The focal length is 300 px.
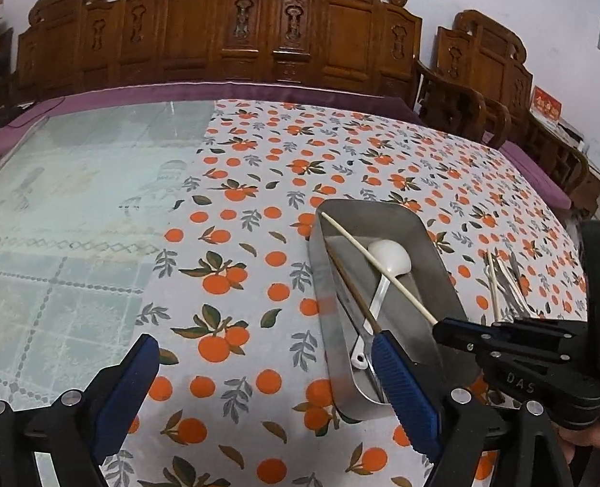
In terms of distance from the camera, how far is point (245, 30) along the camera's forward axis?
3.361 feet

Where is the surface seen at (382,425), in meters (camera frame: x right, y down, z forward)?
(0.072, 0.147, 0.203)

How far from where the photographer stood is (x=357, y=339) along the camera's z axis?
0.251 metres

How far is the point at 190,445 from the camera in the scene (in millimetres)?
169

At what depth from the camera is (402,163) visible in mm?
521

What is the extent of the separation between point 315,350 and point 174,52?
1354 millimetres

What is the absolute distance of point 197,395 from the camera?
0.198m

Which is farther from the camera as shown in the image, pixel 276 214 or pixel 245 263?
pixel 276 214

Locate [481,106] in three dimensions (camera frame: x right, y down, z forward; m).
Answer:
(0.590, -0.435, 0.741)

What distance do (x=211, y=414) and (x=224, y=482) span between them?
2.22 inches

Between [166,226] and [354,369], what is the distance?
0.258m

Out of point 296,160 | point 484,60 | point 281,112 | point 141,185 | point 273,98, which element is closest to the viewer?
point 141,185

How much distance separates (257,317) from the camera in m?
0.259

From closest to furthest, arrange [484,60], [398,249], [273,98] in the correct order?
[398,249]
[273,98]
[484,60]

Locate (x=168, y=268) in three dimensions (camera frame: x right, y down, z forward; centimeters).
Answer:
(-13.4, 2.5, 27.9)

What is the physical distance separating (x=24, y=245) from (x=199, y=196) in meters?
0.261

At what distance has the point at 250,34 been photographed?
103.8 centimetres

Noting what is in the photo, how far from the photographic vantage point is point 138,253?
11.48 inches

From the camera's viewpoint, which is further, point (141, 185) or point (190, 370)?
point (141, 185)

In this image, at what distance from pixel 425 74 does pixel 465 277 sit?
1.106 m

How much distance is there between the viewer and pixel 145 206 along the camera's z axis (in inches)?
13.60

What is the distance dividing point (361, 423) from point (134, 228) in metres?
0.319
